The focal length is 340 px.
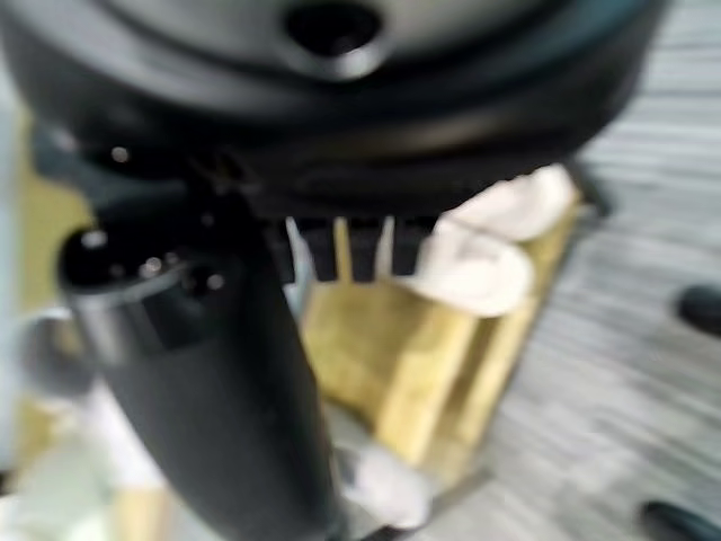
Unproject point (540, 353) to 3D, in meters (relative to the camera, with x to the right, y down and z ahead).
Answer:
(0.338, 0.138, 0.647)

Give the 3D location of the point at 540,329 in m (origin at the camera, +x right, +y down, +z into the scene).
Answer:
(0.340, 0.094, 0.650)

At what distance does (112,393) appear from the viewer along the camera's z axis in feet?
0.237

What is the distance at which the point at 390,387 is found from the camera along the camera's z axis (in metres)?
0.528

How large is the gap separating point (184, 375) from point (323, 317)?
535 millimetres

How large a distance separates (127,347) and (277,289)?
0.096 feet

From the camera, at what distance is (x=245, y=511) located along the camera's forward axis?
8.2cm

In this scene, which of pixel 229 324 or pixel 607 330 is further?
pixel 607 330

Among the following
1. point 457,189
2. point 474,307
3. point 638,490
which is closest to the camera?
point 457,189

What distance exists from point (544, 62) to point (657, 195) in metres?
0.669

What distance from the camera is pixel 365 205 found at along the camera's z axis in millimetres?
72

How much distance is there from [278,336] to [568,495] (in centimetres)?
73.7

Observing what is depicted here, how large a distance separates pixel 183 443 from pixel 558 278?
0.690 metres

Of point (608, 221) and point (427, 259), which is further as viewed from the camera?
point (608, 221)

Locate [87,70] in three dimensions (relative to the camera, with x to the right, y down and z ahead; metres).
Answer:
(-0.035, -0.027, 0.043)

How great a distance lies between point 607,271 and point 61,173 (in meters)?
0.699

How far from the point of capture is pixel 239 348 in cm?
6.8

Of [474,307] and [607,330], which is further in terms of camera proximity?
[607,330]

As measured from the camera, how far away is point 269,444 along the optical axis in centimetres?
7.8

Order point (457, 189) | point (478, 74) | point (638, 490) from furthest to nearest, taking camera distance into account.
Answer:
point (638, 490) → point (457, 189) → point (478, 74)

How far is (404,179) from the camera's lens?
0.062 meters

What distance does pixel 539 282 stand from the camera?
55.0 cm

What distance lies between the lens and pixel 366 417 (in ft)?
1.815
